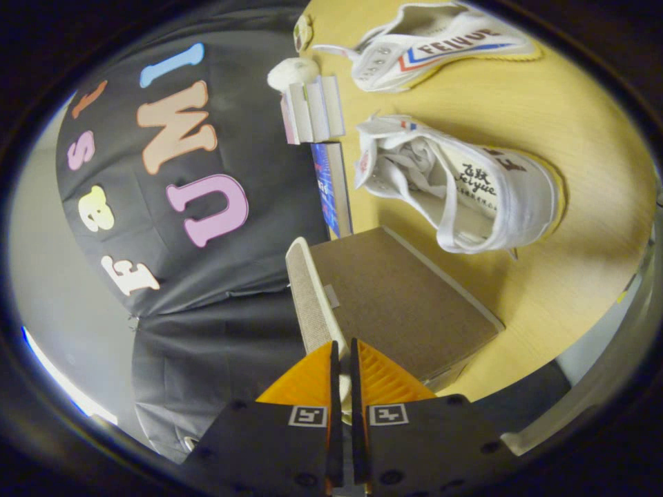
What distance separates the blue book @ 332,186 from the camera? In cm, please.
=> 52.5
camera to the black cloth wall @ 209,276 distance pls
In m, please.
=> 1.011
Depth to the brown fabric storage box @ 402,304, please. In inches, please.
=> 8.3
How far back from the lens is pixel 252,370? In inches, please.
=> 28.1
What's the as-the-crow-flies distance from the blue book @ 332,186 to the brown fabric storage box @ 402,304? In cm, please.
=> 39.8
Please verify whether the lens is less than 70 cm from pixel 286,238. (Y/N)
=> N
